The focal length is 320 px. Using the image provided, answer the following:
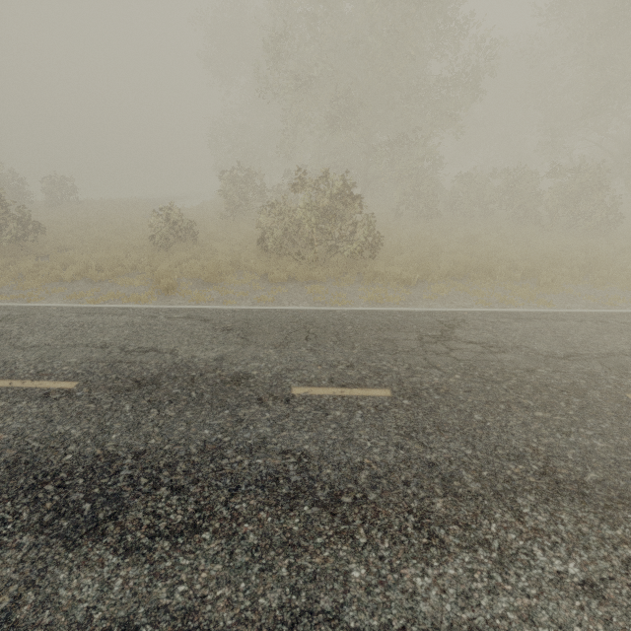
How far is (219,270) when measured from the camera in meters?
11.1

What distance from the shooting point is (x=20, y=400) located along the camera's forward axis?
5574 mm

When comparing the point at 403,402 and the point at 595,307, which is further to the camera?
the point at 595,307

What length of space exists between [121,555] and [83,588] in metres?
0.38

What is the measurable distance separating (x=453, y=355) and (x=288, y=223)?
838 centimetres

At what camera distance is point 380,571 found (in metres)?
3.32

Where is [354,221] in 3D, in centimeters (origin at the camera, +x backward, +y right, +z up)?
(-1166, 144, 348)

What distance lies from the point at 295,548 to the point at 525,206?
20.5 metres

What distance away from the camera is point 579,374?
6043mm

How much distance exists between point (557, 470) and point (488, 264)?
8.29 metres

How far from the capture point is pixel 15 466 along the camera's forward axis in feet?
14.5

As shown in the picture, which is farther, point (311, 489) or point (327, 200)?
point (327, 200)

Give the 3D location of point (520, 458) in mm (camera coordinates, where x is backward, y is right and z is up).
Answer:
(-4430, 2872, -2014)

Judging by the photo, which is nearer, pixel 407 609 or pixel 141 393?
pixel 407 609

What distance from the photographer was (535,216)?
1762 cm

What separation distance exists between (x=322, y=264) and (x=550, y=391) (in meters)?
9.42

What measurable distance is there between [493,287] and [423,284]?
2.19m

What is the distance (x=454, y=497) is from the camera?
398 cm

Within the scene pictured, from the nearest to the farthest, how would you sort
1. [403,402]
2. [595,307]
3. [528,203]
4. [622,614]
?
[622,614], [403,402], [595,307], [528,203]

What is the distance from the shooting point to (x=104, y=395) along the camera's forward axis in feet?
18.6

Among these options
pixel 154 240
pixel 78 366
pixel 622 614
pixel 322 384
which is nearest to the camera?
pixel 622 614

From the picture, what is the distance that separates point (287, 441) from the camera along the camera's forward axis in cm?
474

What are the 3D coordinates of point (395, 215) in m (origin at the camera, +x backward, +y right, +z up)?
(-19.55, 4.98, 6.20)
